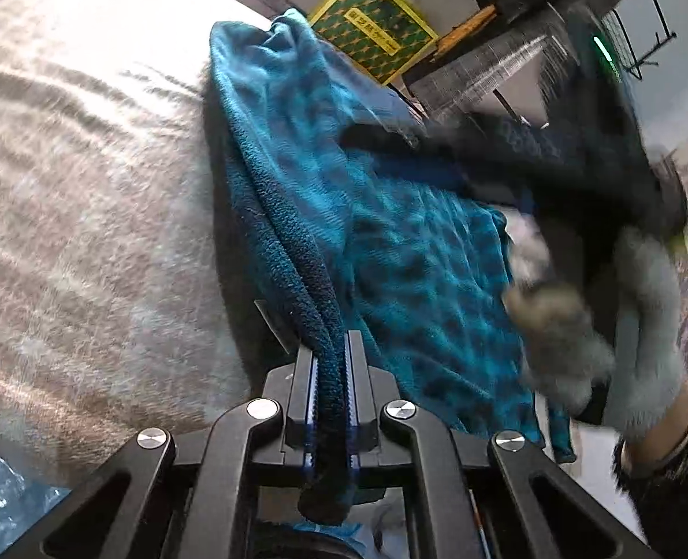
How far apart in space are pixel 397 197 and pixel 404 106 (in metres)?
0.362

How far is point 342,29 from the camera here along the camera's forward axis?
886 mm

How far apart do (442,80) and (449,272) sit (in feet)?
2.641

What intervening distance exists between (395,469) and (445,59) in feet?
3.847

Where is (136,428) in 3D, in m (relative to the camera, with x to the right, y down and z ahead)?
(-0.097, 0.073, 0.139)

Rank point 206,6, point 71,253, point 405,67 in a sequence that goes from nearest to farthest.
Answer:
point 71,253 < point 206,6 < point 405,67

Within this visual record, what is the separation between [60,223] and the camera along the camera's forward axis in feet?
0.497

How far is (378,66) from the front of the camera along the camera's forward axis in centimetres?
99.9

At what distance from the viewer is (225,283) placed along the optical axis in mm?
213

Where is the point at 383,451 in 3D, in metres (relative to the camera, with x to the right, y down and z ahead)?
(0.009, 0.040, 0.076)

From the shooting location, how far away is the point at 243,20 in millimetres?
429

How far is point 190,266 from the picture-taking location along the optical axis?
0.663 feet

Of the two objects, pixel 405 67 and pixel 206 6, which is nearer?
pixel 206 6

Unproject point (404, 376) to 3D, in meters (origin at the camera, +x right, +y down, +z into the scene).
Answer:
(0.048, 0.077, 0.274)

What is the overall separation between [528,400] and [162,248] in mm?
416

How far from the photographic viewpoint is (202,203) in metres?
0.229

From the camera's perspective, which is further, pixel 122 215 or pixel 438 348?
pixel 438 348

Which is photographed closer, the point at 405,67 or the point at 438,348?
the point at 438,348

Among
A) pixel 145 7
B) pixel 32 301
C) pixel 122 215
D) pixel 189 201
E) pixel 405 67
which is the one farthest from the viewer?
pixel 405 67

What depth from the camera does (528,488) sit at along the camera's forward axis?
0.057 m

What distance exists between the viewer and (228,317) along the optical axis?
8.03 inches

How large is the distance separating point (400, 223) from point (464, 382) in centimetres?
17.7

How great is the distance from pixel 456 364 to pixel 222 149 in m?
0.284
